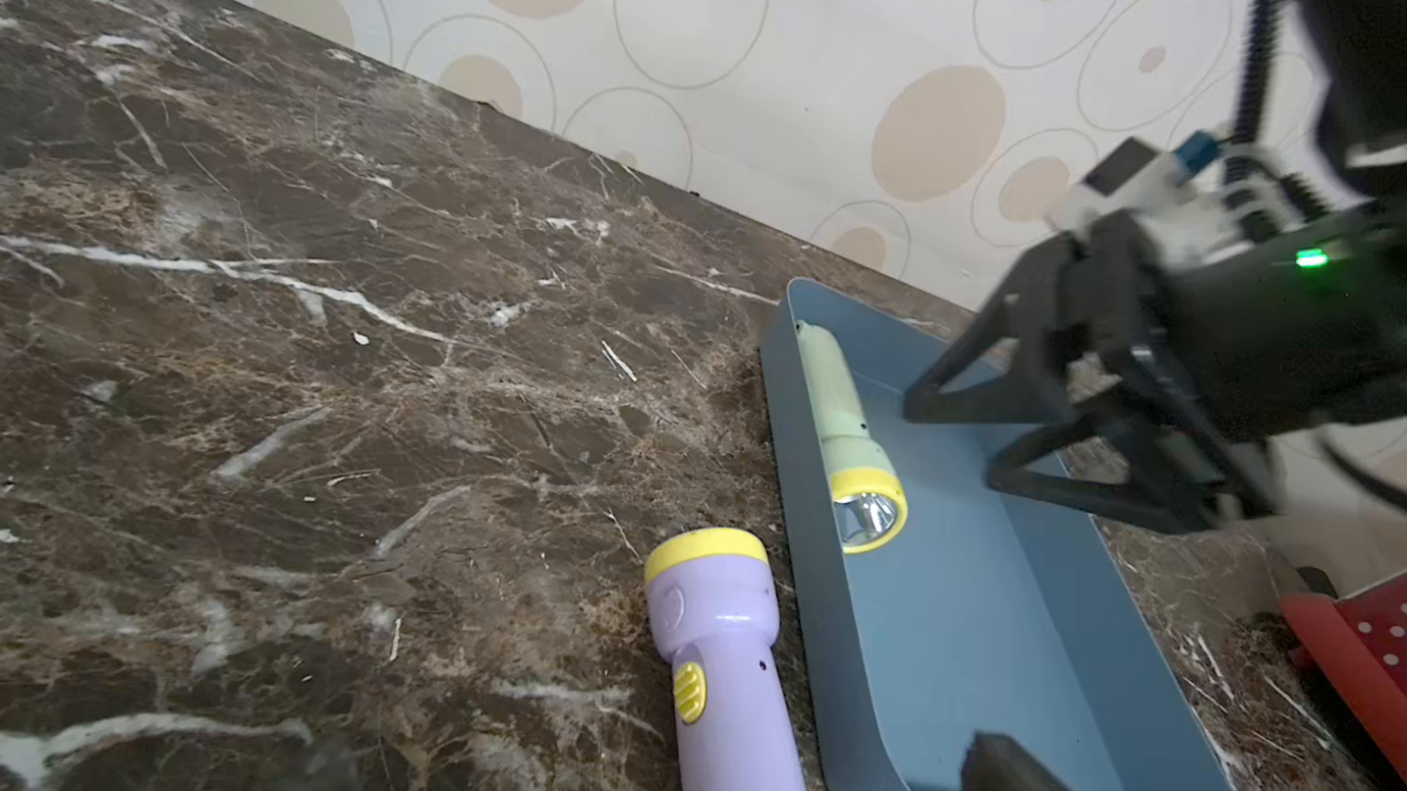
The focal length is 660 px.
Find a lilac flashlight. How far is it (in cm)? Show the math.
Pixel: (729, 731)
Endpoints: (682, 779), (799, 753)
Span in the image = √((799 − 682)² + (779 − 753)²) = 120 px
True span ≈ 3.6 cm
Depth = focal length × true span ÷ span in the image = 660 × 3.6 ÷ 120 = 19.8 cm
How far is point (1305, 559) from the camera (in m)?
0.611
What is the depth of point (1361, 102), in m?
0.181
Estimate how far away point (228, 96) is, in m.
0.321
